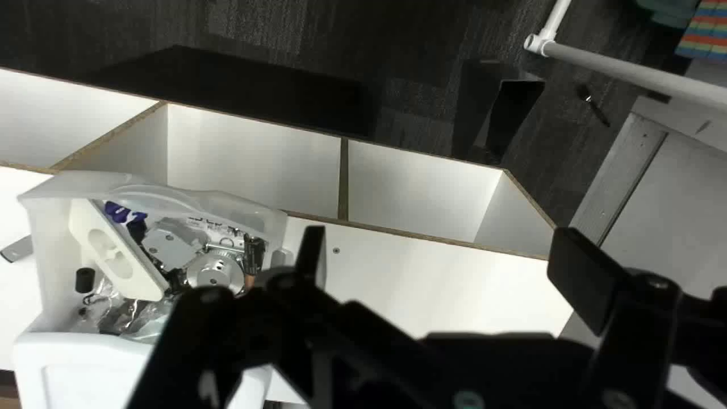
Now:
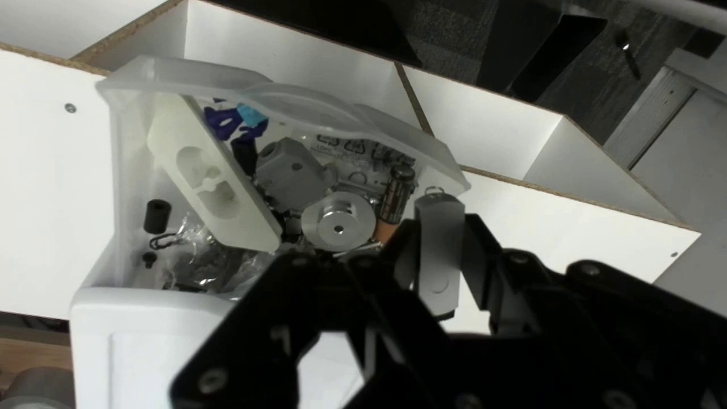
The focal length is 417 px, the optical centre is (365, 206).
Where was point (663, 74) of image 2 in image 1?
[632, 120]
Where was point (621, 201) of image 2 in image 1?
[540, 245]
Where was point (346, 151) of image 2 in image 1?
[209, 224]
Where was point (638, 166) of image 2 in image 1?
[627, 207]
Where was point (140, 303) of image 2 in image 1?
[61, 342]
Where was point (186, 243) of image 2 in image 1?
[106, 299]
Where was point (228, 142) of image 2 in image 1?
[124, 223]
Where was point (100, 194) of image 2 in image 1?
hidden
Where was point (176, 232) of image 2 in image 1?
[97, 291]
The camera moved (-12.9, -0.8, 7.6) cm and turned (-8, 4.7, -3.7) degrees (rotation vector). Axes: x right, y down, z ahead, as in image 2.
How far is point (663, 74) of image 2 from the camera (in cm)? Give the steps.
In image 1: (632, 120)
Lens distortion: small
Without the rotation = (632, 120) rotated by (8, -4.7, 3.7) degrees = (601, 79)
Disparity in x = 601 − 663 = -62 px
Pixels from centre = 601 − 365 = 236 px
Depth = (focal length × move right − pixels from centre × move ahead) / disparity = (417 × (-12.9) − 236 × 7.6) / (-62) = (-5379.3 − 1793.6) / (-62) = -7172.9 / (-62) = 115.7 cm
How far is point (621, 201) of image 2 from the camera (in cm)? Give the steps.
In image 1: (540, 245)
Lens distortion: small
Without the rotation = (540, 245) rotated by (8, -4.7, 3.7) degrees = (499, 196)
Disparity in x = 499 − 621 = -122 px
Pixels from centre = 499 − 365 = 134 px
Depth = (focal length × move right − pixels from centre × move ahead) / disparity = (417 × (-12.9) − 134 × 7.6) / (-122) = (-5379.3 − 1018.4) / (-122) = -6397.7 / (-122) = 52.4 cm
